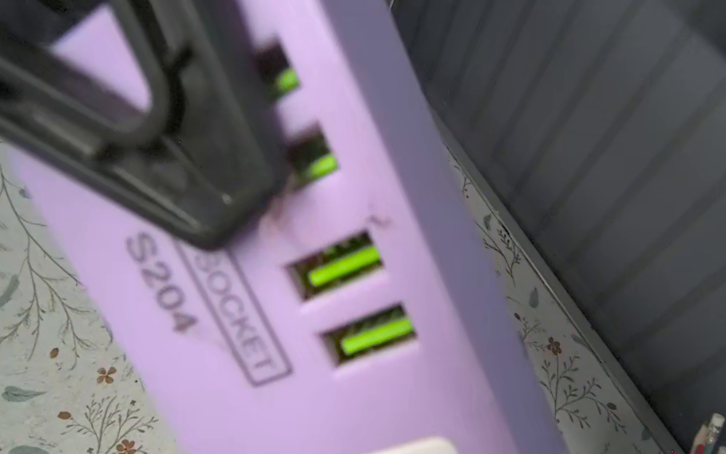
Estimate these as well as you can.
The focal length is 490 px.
> depth of the spot at pixel (597, 403)
In mm, please. A rough figure will do.
468 millimeters
> Is the spot at pixel (650, 3) at less than 200 millimeters from the camera? (Y/N)
N
> What's the depth to the spot at pixel (575, 145), in mm? A rough figure will do.
531 millimeters
> What is the distance between the camera and the spot at pixel (689, 394), in mm? A rough figure will do.
459 millimeters
> The spot at pixel (597, 403) and the spot at pixel (695, 314): distance, in mm? A rough figure will do.
126 millimeters
